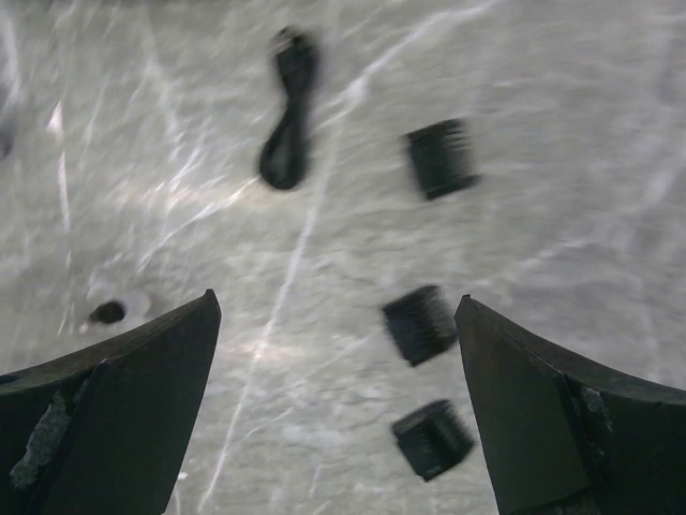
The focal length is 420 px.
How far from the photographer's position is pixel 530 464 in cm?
8.8

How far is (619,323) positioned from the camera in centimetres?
30.2

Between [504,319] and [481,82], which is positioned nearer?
[504,319]

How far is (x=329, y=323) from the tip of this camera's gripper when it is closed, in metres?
0.173

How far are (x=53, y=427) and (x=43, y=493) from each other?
0.012m

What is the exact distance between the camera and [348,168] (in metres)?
0.308

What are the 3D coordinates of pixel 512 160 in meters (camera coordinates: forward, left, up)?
(0.298, -0.115, 0.067)

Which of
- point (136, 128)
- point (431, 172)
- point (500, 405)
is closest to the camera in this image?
point (500, 405)

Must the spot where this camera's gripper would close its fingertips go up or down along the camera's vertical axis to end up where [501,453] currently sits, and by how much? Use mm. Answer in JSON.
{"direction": "down", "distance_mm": 31}

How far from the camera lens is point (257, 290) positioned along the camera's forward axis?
0.321m

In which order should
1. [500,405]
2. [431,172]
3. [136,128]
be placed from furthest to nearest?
[136,128]
[431,172]
[500,405]

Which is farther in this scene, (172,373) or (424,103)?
(424,103)

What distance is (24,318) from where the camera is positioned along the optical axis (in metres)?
0.338

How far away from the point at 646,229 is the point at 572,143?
0.263 feet

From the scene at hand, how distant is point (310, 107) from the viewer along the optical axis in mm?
306

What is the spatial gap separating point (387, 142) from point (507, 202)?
96 millimetres

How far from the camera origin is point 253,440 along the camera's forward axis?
0.331m

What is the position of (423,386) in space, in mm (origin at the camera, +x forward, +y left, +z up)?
(317, -55, -99)

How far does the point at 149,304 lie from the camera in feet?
1.078

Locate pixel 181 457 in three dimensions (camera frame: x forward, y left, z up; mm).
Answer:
(120, 49, -58)

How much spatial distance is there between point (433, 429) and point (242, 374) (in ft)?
0.495

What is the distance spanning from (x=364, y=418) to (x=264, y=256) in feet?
0.477

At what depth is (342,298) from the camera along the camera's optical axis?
0.316 m

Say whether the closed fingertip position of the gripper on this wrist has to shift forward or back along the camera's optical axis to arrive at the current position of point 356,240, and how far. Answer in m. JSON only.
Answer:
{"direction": "forward", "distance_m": 0.162}

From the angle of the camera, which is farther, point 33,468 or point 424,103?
point 424,103

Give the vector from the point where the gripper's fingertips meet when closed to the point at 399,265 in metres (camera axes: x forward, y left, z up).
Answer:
(0.161, -0.041, 0.011)

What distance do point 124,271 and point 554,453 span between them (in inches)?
13.01
